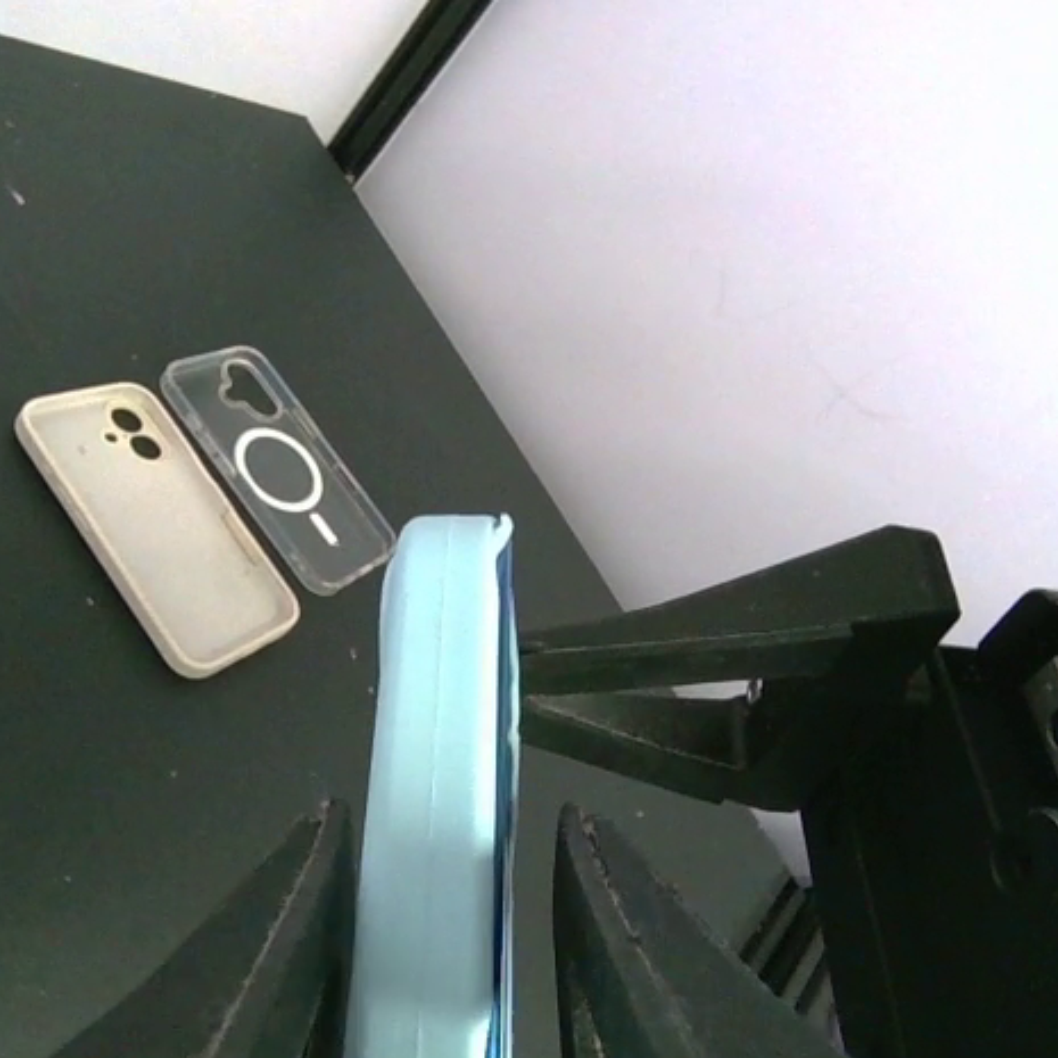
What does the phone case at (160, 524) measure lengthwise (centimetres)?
15.3 centimetres.

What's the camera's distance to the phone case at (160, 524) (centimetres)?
42.5 centimetres.

